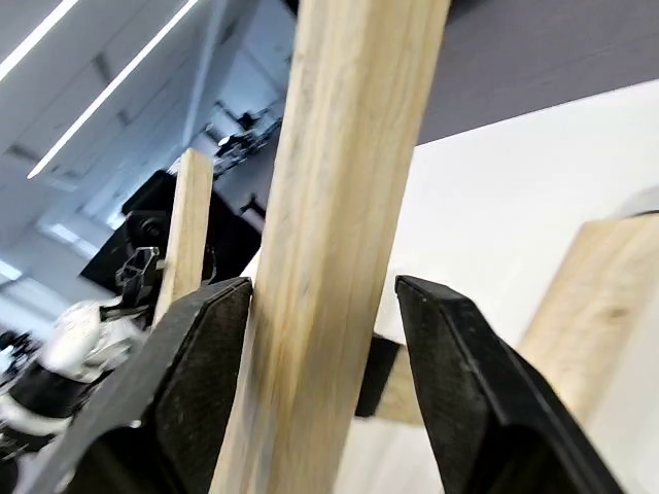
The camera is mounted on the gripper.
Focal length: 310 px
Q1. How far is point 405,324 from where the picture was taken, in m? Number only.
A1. 0.090

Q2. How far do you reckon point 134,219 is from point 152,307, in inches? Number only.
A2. 2.9

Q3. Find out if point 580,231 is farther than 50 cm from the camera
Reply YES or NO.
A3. NO

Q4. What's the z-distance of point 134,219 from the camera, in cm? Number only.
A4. 25.8

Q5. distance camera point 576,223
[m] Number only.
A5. 0.239

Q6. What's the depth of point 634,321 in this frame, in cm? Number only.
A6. 17.6

